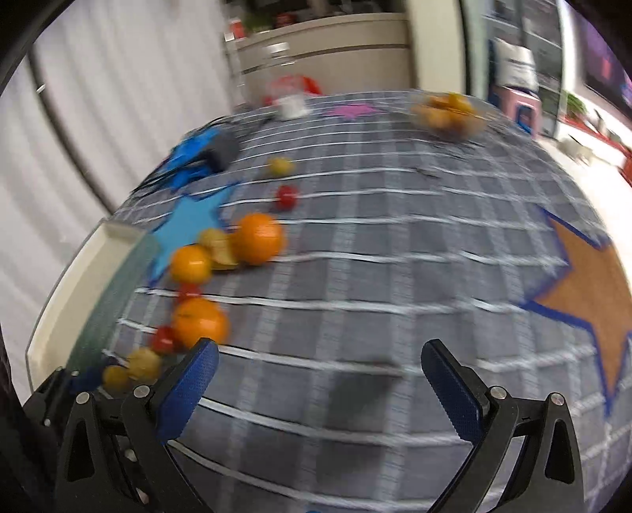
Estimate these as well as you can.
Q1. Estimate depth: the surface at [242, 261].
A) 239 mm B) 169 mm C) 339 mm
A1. B

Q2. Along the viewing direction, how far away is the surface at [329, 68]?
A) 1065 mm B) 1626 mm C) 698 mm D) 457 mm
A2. A

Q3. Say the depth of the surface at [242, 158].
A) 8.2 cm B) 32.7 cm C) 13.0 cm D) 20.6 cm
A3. B

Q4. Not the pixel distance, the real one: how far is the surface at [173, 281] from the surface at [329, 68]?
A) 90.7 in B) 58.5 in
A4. B

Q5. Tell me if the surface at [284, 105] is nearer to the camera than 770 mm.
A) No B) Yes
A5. B

